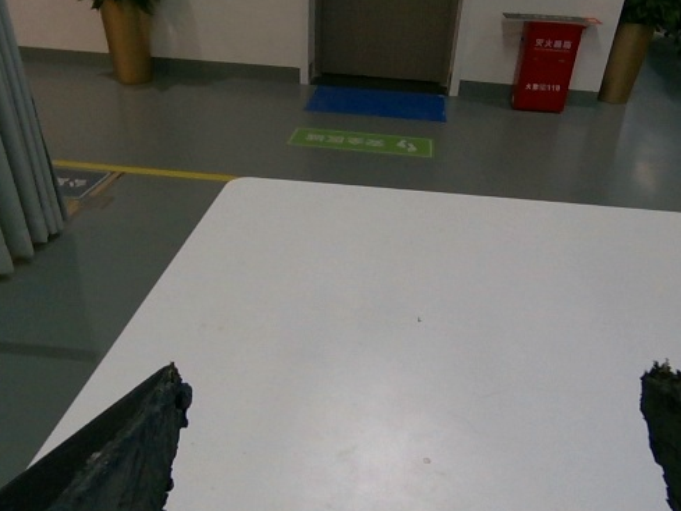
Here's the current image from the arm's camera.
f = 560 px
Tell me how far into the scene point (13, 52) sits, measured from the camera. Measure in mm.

1439

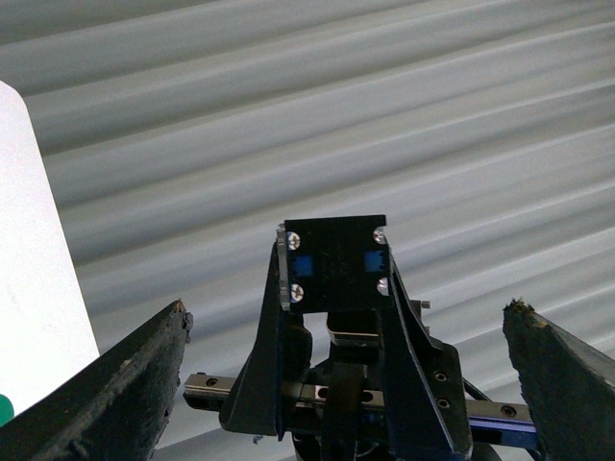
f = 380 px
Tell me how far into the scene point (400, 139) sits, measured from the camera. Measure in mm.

1000

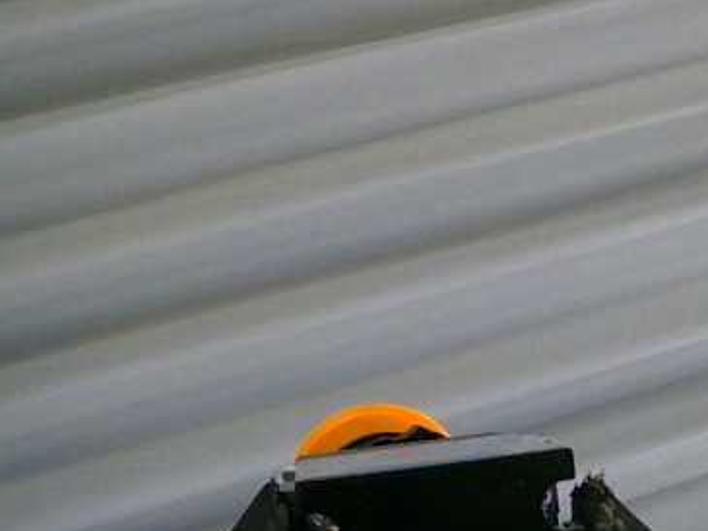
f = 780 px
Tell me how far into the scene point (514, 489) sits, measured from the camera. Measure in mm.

87

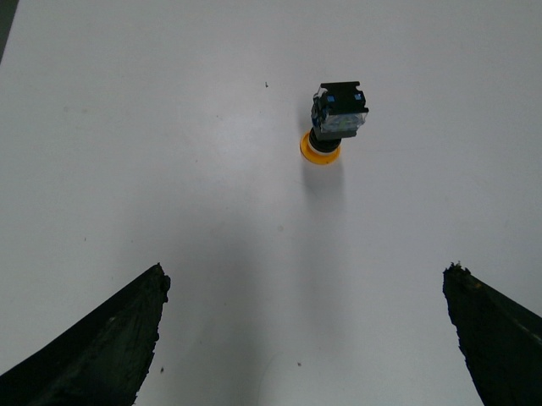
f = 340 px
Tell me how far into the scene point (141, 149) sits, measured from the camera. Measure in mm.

293

